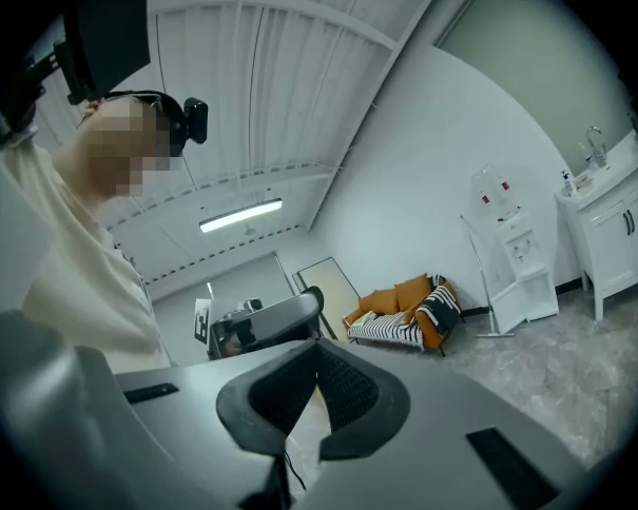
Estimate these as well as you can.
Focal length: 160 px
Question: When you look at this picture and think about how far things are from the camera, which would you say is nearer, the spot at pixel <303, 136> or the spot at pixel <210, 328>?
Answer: The spot at pixel <210, 328>

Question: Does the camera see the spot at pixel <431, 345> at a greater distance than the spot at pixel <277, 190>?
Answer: Nope

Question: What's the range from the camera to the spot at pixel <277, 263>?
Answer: Approximately 383 centimetres

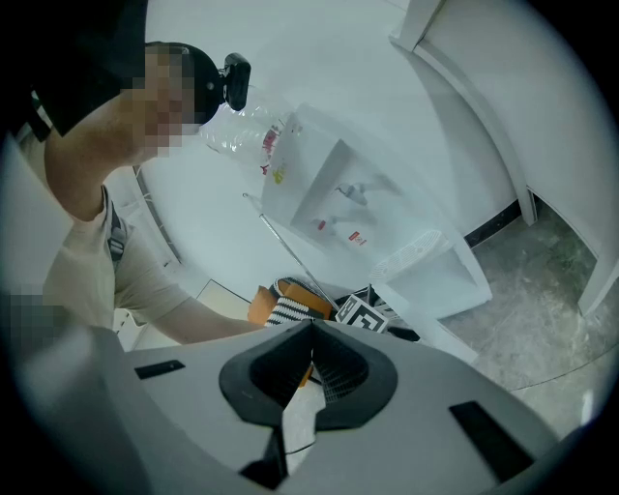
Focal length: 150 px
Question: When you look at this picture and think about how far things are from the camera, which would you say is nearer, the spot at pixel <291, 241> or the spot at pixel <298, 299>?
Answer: The spot at pixel <291, 241>

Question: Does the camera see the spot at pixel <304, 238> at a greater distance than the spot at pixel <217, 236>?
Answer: Nope

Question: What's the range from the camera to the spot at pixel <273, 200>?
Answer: Approximately 36 centimetres

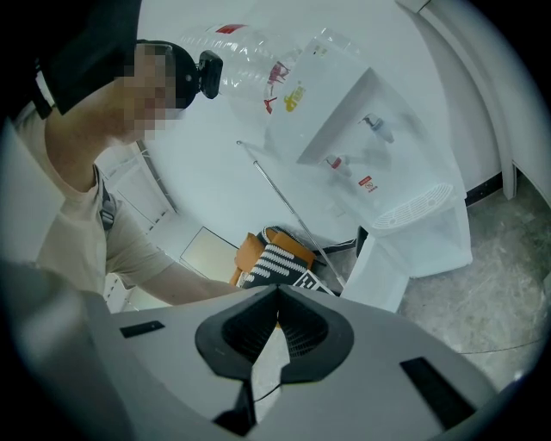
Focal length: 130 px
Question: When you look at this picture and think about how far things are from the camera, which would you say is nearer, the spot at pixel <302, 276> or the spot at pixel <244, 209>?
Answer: The spot at pixel <302, 276>

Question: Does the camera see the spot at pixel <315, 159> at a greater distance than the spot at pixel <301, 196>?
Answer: Nope

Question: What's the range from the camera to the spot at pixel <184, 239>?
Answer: Approximately 274 centimetres

